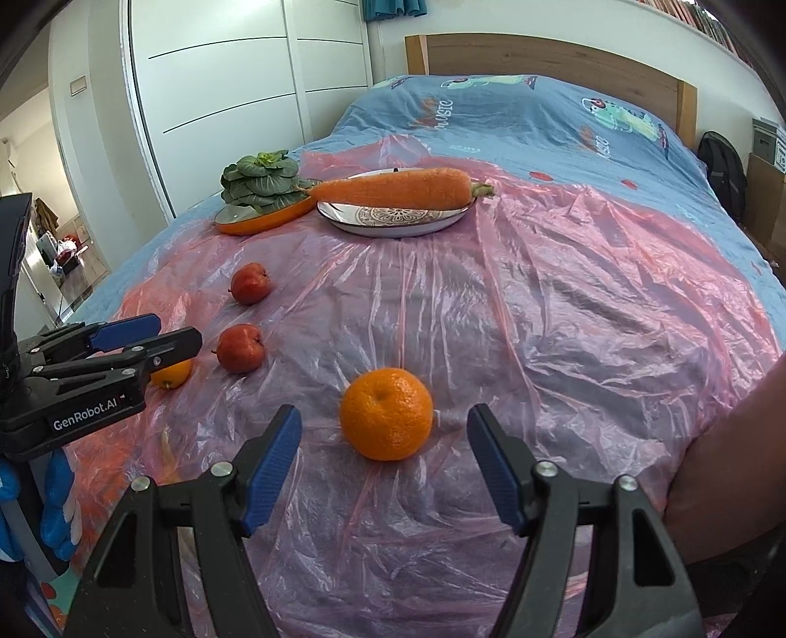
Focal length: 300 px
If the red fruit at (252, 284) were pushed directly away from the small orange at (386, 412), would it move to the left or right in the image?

Left

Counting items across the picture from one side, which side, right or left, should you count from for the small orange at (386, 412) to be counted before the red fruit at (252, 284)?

Right

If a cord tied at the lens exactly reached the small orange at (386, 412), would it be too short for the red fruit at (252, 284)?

Yes

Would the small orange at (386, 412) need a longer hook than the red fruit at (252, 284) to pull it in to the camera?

No

